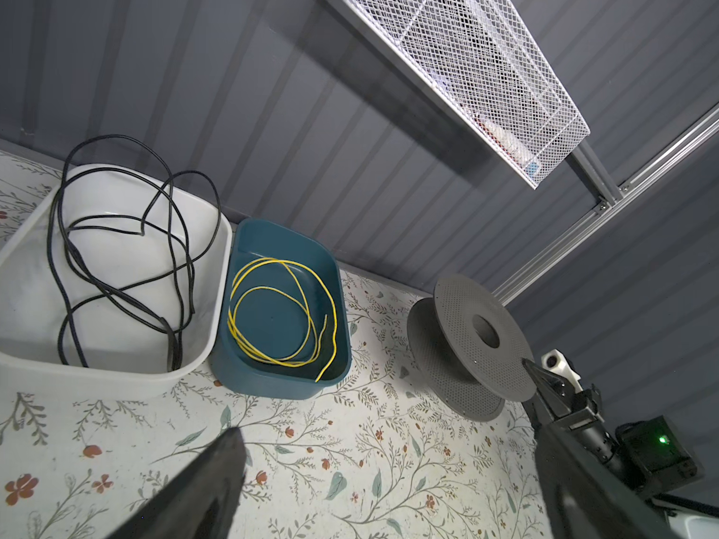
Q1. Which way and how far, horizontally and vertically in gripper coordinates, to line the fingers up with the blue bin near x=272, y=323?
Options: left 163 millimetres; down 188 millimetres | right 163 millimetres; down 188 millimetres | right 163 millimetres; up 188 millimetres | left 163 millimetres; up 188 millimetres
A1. left 163 millimetres; down 188 millimetres

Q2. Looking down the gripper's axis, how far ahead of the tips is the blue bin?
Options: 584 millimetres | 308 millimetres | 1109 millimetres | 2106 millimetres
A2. 308 millimetres

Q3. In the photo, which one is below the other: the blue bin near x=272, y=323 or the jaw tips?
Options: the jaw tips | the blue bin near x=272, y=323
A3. the jaw tips

